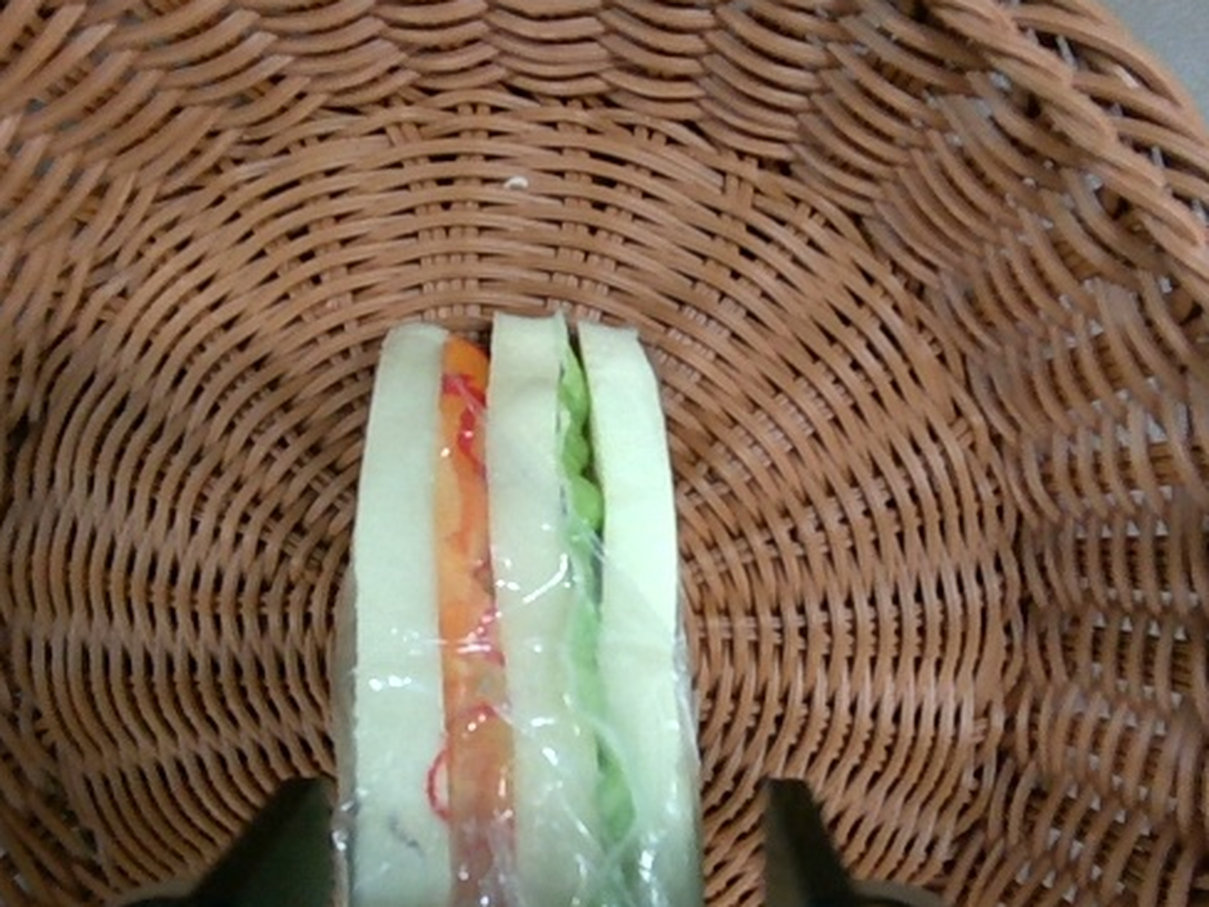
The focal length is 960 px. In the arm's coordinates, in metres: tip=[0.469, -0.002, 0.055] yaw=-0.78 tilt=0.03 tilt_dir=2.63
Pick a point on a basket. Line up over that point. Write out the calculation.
Basket: at (1012, 397)
Going straight down, the gripper lands at: (552, 814)
Gap right in the picture ≈ 0.086 m
Gap up in the picture ≈ 0.068 m
Picture right, in the arm's axes = (cos(yaw), sin(yaw)) = (cos(-0.78), sin(-0.78)) = (0.711, -0.703)
Picture up, in the arm's axes = (-sin(yaw), cos(yaw)) = (0.703, 0.711)
Move = gap right · picture right + gap up · picture up = 0.086 · (0.711, -0.703) + 0.068 · (0.703, 0.711) = (0.109, -0.012) m
Target = tip + move = (0.469, -0.002) + (0.109, -0.012) = (0.578, -0.014) m
Length of the move = √(0.109² + (-0.012)²) = 0.110 m
Lined up before moving (within 0.02 m)? 0.110 ≥ 0.02, so no
